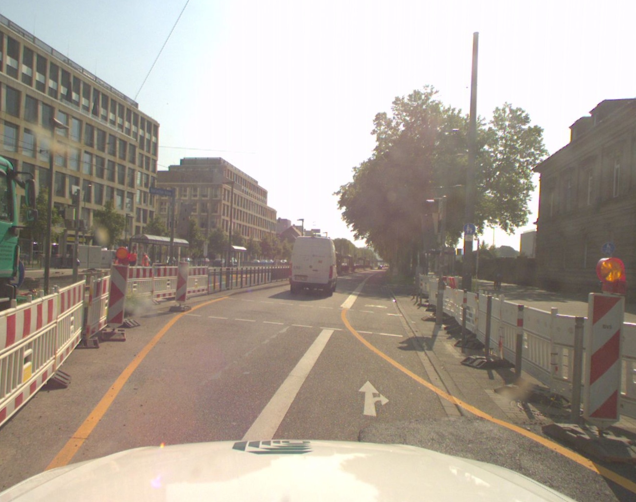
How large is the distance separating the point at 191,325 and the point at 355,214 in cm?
3547

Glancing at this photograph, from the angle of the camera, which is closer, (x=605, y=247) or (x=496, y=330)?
(x=496, y=330)

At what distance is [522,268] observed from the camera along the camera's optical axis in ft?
149

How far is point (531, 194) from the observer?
47.9 metres

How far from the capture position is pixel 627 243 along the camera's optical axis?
26.2m

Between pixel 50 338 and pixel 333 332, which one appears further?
pixel 333 332

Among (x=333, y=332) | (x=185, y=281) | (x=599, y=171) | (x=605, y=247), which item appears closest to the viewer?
(x=333, y=332)

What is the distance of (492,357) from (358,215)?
36446 millimetres

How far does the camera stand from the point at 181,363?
254 inches

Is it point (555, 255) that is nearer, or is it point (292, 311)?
point (292, 311)

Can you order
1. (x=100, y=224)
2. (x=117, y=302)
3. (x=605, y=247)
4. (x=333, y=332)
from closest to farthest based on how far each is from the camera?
(x=117, y=302)
(x=333, y=332)
(x=605, y=247)
(x=100, y=224)

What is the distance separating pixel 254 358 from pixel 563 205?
113 feet

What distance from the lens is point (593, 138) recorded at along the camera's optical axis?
3096 cm

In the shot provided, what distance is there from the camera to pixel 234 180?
66.6 ft

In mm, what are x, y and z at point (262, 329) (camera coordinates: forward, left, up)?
(9871, 1224, -1636)

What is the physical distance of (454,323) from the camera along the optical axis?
489 inches

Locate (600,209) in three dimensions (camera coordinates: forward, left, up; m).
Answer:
(29.38, -15.93, 2.30)

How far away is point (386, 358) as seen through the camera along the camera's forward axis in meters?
7.91

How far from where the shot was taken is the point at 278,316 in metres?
12.2

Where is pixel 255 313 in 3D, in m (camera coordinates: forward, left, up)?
(12.59, 1.76, -1.67)

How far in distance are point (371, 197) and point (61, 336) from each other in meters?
37.2

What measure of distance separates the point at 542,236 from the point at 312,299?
90.3 ft

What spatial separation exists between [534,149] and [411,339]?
40.0 metres
